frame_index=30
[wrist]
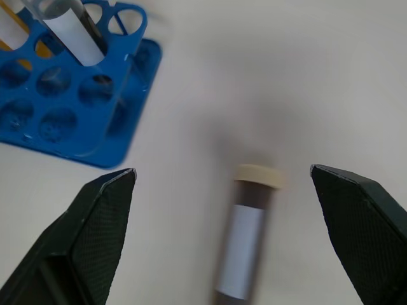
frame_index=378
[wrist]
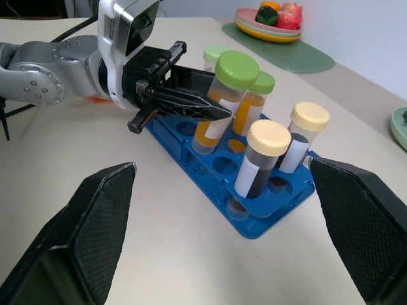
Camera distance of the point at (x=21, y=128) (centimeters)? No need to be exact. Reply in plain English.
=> From the lens, the point at (x=21, y=128) is about 32cm away.
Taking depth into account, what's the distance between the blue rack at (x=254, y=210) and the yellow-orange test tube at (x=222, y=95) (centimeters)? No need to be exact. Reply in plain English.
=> The estimated distance from the yellow-orange test tube at (x=222, y=95) to the blue rack at (x=254, y=210) is 11cm.
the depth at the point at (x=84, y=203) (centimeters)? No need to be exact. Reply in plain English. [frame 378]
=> The point at (x=84, y=203) appears at a camera distance of 7cm.
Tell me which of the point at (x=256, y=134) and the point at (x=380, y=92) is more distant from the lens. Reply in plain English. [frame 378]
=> Between the point at (x=256, y=134) and the point at (x=380, y=92), the greater distance from the camera belongs to the point at (x=380, y=92).
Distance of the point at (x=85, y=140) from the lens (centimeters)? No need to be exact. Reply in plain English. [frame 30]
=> The image puts the point at (x=85, y=140) at a depth of 17cm.
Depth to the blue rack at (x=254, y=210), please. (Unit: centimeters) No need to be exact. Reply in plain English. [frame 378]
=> Looking through the camera, the blue rack at (x=254, y=210) is about 23cm away.
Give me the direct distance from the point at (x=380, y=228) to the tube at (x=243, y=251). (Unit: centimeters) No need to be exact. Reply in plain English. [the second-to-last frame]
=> The vector from the point at (x=380, y=228) to the tube at (x=243, y=251) has a length of 11cm.
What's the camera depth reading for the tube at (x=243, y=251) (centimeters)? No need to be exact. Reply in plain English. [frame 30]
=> Relative to the camera, the tube at (x=243, y=251) sits at a depth of 16cm.
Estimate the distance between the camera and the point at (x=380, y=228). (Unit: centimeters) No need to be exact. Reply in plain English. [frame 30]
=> The point at (x=380, y=228) sits 6cm from the camera.
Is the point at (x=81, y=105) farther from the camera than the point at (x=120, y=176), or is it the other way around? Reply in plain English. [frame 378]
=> Of the two, the point at (x=81, y=105) and the point at (x=120, y=176), the farther is the point at (x=81, y=105).
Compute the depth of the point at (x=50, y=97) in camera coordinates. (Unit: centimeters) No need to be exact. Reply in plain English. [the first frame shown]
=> From the lens, the point at (x=50, y=97) is about 18cm away.
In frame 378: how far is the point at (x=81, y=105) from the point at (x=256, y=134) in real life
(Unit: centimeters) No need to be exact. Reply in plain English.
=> Measured point to point, the point at (x=256, y=134) and the point at (x=81, y=105) are 29cm apart.
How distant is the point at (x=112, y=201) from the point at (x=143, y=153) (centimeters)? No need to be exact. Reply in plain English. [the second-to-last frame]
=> As the crow flies, the point at (x=143, y=153) to the point at (x=112, y=201) is 14cm.
